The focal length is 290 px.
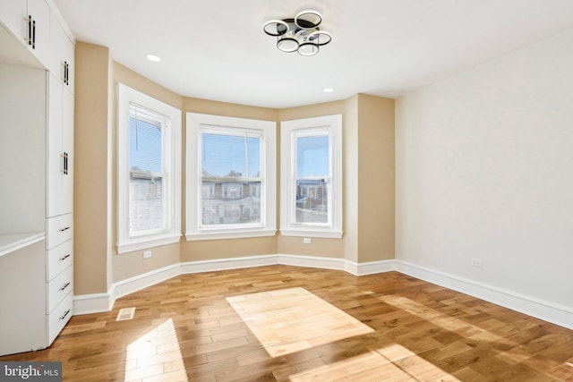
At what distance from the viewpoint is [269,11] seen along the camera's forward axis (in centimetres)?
238

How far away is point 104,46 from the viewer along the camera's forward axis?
2.97 m

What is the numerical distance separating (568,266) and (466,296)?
41.8 inches

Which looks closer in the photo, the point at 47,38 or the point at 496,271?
the point at 47,38

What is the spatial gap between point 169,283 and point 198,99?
2.75 meters

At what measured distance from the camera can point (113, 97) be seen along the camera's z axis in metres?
3.25

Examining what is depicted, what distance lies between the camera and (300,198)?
4.90 metres

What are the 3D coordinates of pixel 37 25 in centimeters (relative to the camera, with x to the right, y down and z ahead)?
(-180, -119, 207)

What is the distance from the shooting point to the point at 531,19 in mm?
2467

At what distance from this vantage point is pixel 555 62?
272 centimetres

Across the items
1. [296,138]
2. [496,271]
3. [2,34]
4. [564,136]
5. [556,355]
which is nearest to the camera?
[2,34]

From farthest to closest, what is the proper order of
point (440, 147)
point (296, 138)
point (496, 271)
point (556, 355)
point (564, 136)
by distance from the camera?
point (296, 138), point (440, 147), point (496, 271), point (564, 136), point (556, 355)

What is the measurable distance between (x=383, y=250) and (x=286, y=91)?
2833 millimetres

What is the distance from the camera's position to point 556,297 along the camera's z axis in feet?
8.87

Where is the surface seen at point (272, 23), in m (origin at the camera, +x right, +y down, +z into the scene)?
(-0.12, -1.47, 2.53)

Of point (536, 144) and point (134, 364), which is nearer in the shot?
point (134, 364)

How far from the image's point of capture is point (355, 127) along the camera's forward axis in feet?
14.2

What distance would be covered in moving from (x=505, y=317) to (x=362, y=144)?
266 centimetres

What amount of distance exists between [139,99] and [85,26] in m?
1.04

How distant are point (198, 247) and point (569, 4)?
4.84 m

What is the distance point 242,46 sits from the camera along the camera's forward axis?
2967 mm

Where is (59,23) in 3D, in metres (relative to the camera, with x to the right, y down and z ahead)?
(-1.95, -1.44, 2.46)

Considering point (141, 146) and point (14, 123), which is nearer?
point (14, 123)
